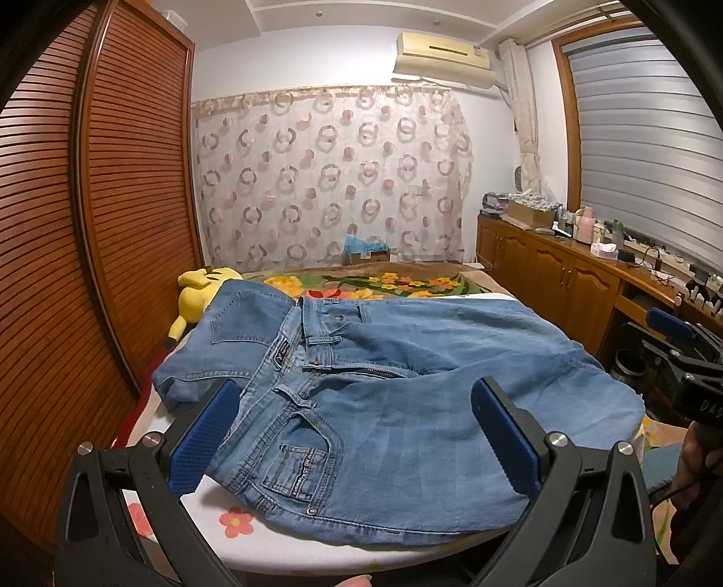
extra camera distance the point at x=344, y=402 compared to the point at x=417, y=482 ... 0.08 m
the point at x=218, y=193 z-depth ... 1.81 m
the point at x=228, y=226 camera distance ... 1.93 m
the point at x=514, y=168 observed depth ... 1.88 m
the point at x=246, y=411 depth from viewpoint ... 0.24 m
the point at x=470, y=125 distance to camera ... 1.73 m
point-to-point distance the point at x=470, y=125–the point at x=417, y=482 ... 2.35 m
